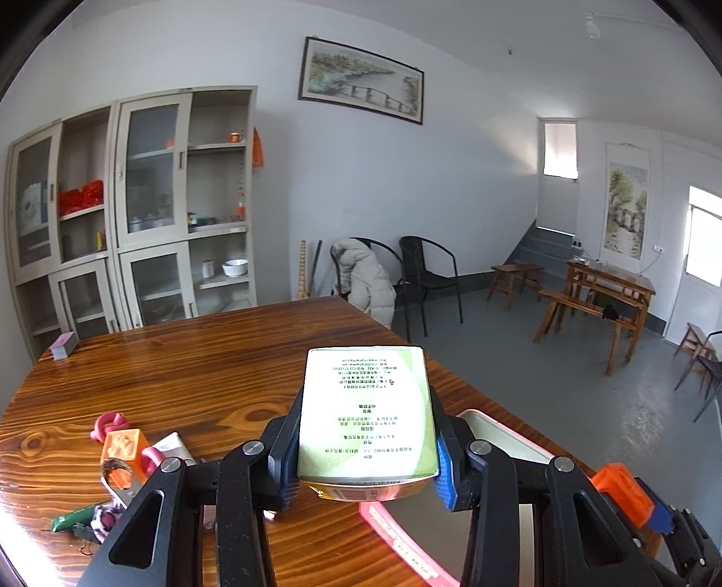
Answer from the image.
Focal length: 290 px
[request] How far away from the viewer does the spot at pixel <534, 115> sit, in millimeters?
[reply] 3116
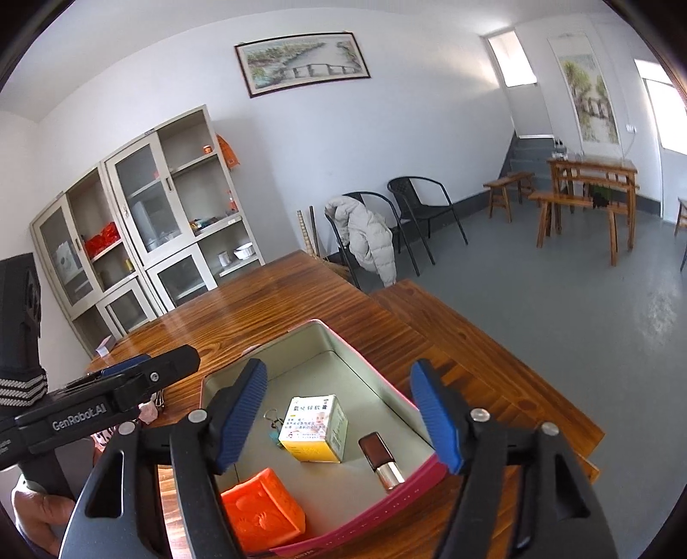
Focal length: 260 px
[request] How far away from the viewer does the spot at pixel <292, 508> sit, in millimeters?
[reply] 141
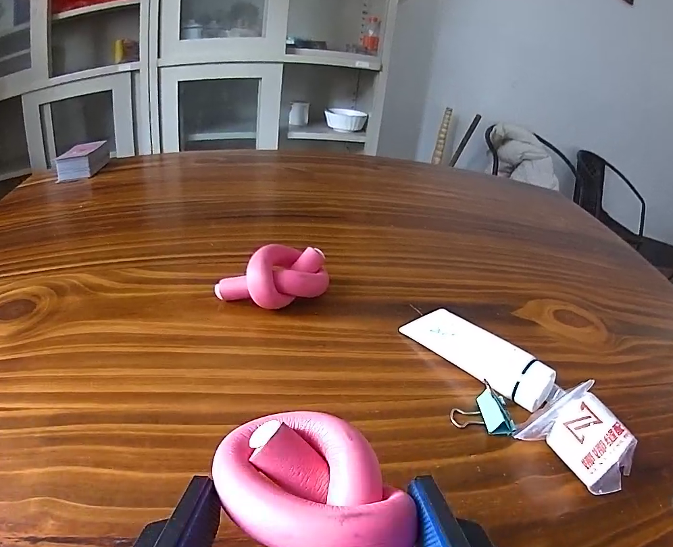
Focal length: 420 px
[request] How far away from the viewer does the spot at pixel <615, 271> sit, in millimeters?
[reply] 427
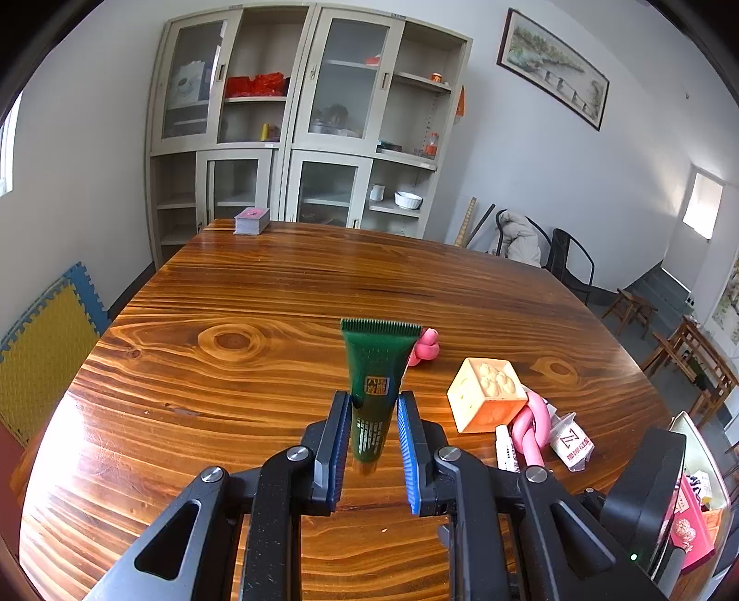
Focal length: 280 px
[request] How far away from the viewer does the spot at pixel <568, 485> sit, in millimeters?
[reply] 197
